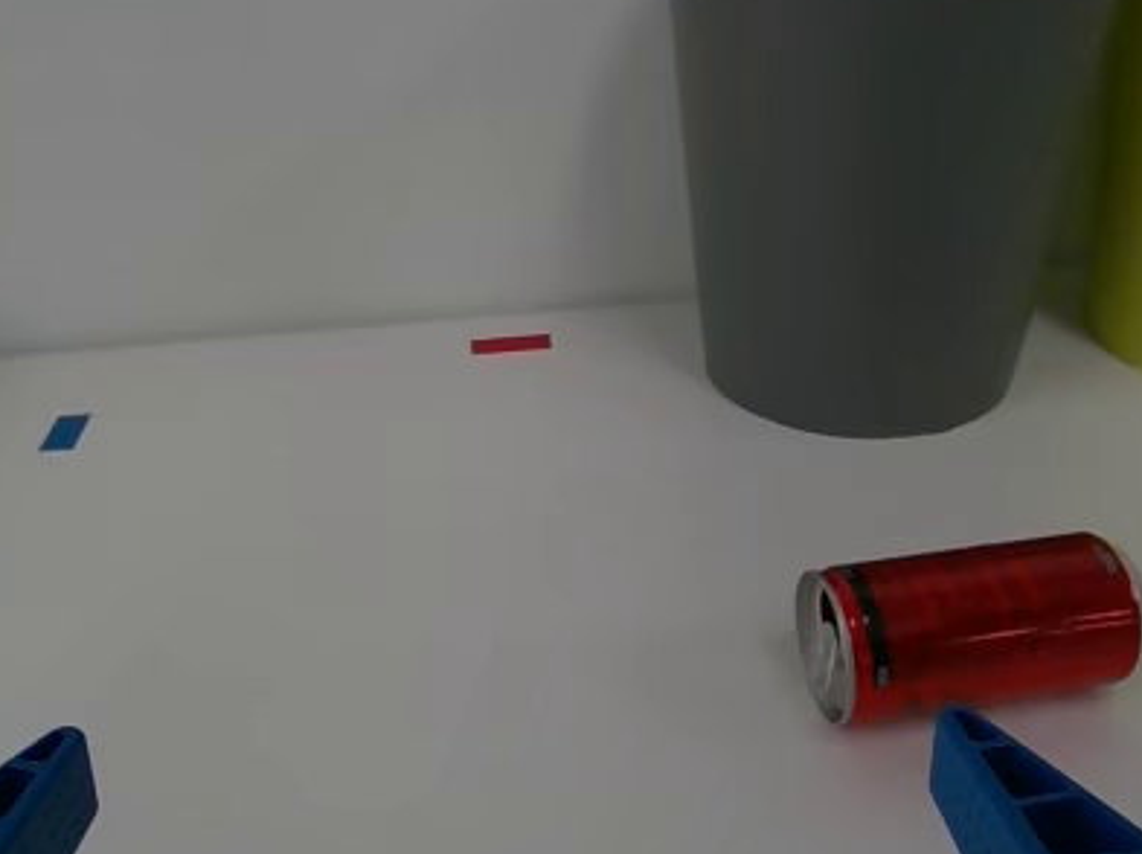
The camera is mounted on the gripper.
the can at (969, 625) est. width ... 50 millimeters.
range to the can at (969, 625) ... 362 millimeters.
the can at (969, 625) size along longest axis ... 108 millimeters.
